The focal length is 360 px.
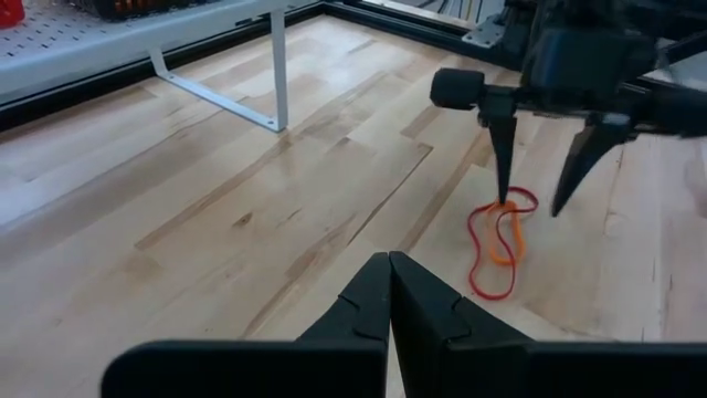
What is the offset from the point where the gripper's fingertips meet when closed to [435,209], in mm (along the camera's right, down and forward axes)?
(62, -13, 215)

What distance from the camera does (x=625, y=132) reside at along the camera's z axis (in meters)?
0.246

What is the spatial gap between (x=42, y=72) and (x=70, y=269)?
13.8 centimetres

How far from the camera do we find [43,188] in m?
0.308

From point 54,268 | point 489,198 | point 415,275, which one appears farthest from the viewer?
point 489,198

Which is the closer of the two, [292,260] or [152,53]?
[292,260]

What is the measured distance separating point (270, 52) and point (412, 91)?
0.233m

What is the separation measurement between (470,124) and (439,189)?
0.444 ft

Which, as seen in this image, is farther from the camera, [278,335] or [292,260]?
[292,260]

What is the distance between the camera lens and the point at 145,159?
1.133 feet

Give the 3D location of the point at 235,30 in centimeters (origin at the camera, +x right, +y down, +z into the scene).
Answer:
(-19.2, -27.3, 56.4)

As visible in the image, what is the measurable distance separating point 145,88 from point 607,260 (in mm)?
531

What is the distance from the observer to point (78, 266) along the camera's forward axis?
0.836 ft

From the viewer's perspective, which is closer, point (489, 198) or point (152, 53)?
point (489, 198)

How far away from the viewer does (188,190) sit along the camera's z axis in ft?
1.047

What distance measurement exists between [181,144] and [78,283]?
0.553ft

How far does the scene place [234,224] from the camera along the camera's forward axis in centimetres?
29.4

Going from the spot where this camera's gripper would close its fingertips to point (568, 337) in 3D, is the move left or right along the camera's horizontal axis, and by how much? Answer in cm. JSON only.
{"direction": "right", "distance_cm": 13.5}

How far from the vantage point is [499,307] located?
0.839 feet

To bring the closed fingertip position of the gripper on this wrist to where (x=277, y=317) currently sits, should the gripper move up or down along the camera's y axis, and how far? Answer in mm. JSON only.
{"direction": "down", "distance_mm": 58}

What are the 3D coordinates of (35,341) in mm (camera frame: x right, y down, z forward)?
(-196, 84, 216)

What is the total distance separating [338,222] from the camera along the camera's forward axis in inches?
11.98

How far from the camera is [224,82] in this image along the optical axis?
46.8 centimetres

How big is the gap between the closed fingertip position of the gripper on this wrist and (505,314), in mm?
182

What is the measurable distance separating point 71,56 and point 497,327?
0.250 metres

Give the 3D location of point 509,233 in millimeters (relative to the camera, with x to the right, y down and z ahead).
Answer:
(133, 27, 309)

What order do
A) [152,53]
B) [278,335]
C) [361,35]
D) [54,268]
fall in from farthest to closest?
1. [361,35]
2. [152,53]
3. [54,268]
4. [278,335]
